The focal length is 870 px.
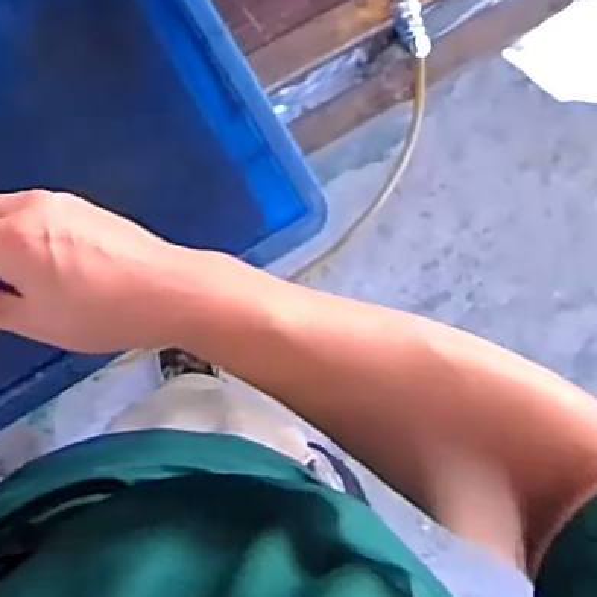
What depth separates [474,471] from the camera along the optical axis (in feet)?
1.42

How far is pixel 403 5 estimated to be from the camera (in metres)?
0.71

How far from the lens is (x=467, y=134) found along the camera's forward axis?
1560 millimetres

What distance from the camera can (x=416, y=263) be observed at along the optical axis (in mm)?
1546

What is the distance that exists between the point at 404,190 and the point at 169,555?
46.59 inches

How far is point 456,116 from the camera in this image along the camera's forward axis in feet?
5.11

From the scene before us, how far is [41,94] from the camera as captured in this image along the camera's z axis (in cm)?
66.2

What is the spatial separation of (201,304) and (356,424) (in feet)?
0.32

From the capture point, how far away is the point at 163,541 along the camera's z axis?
42.5cm

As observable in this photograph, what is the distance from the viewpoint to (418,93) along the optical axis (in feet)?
2.38

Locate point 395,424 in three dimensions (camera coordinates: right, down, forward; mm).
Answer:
(45, 59, 438)

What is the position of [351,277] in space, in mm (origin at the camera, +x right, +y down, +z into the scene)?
(87, -41, 1521)

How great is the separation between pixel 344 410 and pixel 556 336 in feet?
4.04

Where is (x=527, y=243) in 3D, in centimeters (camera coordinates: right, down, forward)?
(39.8, -10.3, 158.7)

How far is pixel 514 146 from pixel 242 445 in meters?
1.12

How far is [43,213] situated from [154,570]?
0.598 feet

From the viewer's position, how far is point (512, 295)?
1587mm

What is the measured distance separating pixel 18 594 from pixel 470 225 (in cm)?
125.5
